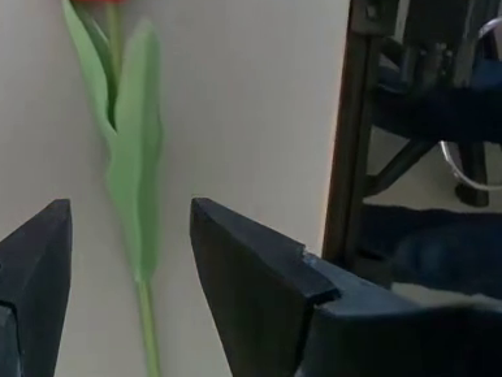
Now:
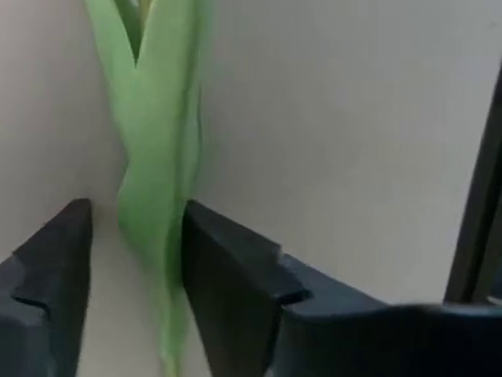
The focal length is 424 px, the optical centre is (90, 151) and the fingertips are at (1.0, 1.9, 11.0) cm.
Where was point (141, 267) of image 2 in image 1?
[116, 215]
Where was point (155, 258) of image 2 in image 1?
[130, 217]
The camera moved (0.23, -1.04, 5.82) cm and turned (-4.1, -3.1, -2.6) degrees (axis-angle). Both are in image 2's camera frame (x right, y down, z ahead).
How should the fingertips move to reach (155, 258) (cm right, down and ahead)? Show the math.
Same point in image 1: (130, 217)
Lens distortion: small
Corrected for the turn = (130, 217) rotated by (4.1, 3.1, 2.6) degrees = (150, 189)
Disparity in y = 189 - 258 = -69 px
Pixels from centre = 189 - 151 = 38 px
Depth = (focal length * move down - pixels from centre * move ahead) / disparity = (424 * (-1.04) - 38 * 5.82) / (-69) = (-440.96 - 221.16) / (-69) = -662.12 / (-69) = 9.6 cm
Right of the camera = (x - centre x) * depth / focal length = (155 - 90) * 9.6 / 424 = 1.5 cm
Down from the camera = (y - centre y) * depth / focal length = (258 - 151) * 9.6 / 424 = 2.4 cm
From the fingertips = (right, down, depth) - fingertips = (1.5, 2.4, 9.6) - (1.0, 1.9, 11.0) = (0.5, 0.5, -1.4) cm
Between the fingers? yes
